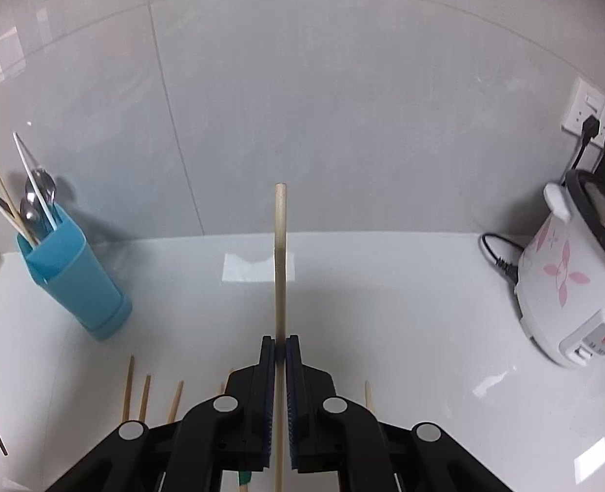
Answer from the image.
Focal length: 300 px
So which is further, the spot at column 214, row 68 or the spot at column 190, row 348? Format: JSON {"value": "spot at column 190, row 348"}
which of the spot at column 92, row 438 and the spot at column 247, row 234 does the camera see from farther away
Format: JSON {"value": "spot at column 247, row 234"}
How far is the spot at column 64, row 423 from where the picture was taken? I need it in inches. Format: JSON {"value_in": 9.2}
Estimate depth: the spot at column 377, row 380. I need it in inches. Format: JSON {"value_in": 12.1}
